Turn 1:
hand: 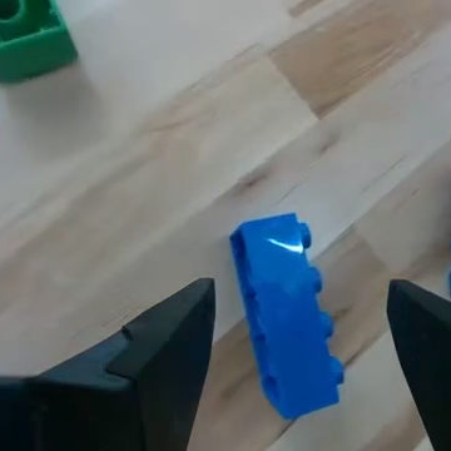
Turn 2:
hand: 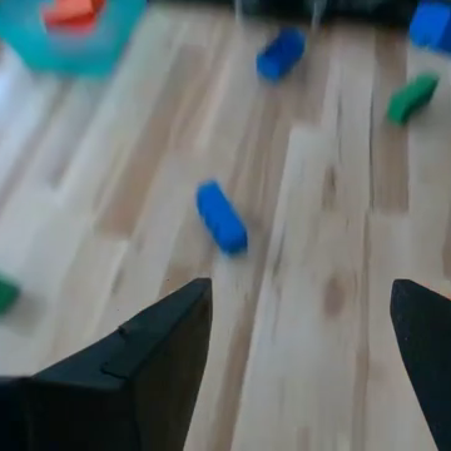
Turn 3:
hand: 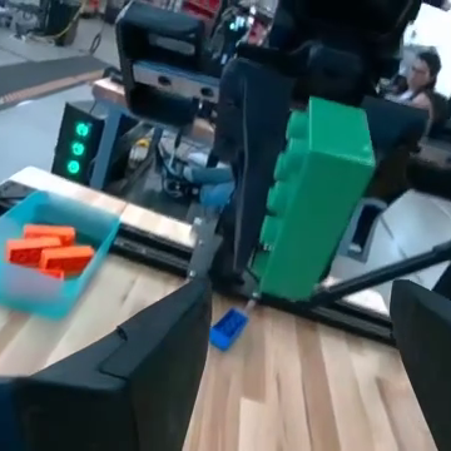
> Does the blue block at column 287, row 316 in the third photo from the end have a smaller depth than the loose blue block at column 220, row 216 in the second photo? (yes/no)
Yes.
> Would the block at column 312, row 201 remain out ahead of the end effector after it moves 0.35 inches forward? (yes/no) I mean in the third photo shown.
Yes.
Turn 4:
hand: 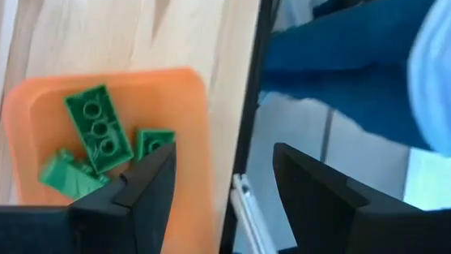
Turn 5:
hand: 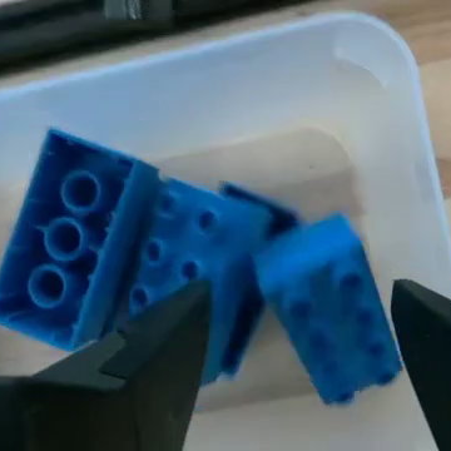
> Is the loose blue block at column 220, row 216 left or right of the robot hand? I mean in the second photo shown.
Left.
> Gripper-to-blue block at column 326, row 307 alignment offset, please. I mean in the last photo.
Right 0.2 inches, down 0.2 inches.
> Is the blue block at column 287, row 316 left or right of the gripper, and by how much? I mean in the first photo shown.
Left 0.2 inches.
